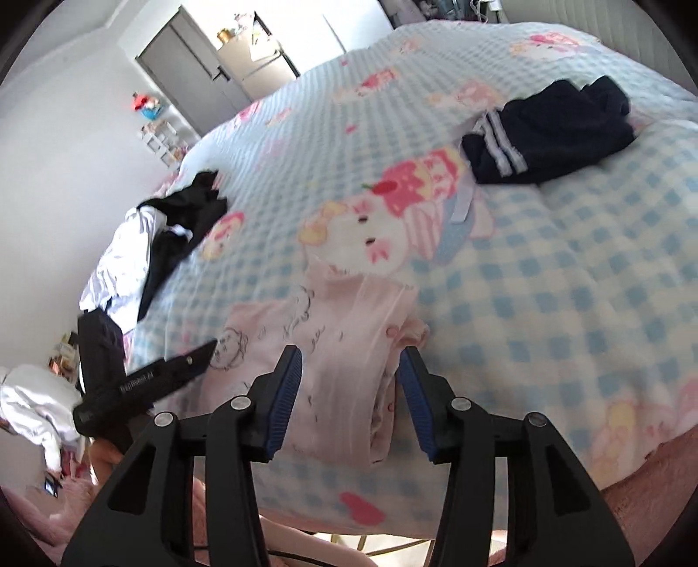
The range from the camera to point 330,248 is 277mm.
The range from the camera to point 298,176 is 420mm.
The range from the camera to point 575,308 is 142mm.
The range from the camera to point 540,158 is 194mm.
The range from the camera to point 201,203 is 506mm.
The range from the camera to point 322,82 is 733mm.
